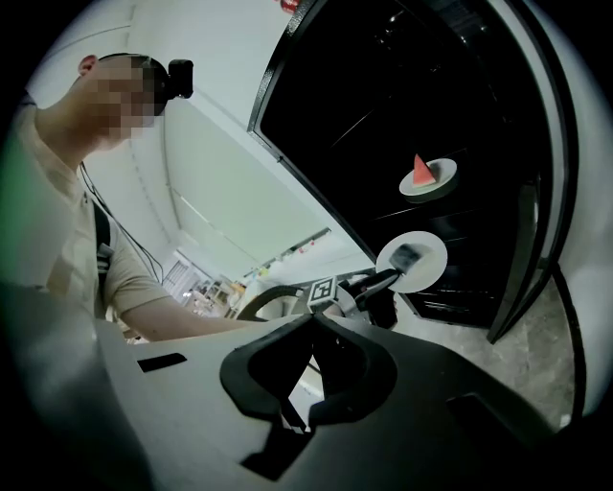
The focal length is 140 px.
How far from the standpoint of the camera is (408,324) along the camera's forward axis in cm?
64.5

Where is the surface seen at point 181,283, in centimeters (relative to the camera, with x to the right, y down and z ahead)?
(-444.9, 128.2, 385.8)

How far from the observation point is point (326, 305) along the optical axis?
10.58 inches

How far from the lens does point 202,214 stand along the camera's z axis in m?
1.843

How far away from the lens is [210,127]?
812 millimetres

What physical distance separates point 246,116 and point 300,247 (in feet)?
4.214

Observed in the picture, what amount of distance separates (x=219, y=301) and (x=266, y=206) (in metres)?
4.014

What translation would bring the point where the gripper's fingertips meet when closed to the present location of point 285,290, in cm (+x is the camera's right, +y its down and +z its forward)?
(-17.6, 25.7, 86.9)

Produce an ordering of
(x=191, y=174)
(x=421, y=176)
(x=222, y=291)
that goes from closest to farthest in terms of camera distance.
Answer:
(x=421, y=176)
(x=191, y=174)
(x=222, y=291)

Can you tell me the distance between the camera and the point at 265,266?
2308mm

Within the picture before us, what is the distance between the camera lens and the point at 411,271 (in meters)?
0.261

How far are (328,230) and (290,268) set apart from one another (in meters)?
0.635

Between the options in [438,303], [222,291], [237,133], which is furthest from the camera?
[222,291]

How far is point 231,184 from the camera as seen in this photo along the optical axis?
1216 millimetres

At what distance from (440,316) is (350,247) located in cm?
65.8

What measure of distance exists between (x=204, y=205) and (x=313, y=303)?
211.9 centimetres

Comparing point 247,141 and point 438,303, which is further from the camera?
point 247,141

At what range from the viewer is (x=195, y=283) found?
4.167 metres

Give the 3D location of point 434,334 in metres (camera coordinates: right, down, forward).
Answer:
(0.595, 0.431, 0.511)

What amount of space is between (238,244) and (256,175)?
1325 mm

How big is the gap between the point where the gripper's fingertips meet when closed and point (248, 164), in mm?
1229

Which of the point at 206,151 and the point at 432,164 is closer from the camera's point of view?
the point at 432,164

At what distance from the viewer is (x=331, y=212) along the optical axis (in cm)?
35.9

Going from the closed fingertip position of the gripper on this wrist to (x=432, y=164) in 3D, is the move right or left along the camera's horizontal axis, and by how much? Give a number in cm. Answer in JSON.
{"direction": "right", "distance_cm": 31.8}

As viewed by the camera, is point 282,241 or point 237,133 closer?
point 237,133

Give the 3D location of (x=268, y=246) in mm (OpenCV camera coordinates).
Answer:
(-551, 15, 1789)

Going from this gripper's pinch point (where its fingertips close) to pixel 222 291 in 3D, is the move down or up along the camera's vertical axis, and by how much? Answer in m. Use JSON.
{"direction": "down", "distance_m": 1.327}
